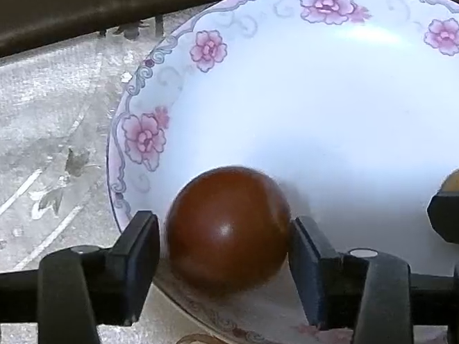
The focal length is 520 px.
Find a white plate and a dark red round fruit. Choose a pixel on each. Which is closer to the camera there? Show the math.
White plate: at (357, 89), depth: about 22.7 cm
Dark red round fruit: at (229, 221), depth: about 13.3 cm
Comparison: 13.3 < 22.7
Closer to the camera: dark red round fruit
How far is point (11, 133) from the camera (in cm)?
23.9
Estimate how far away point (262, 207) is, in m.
0.137
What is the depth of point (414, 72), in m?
0.227
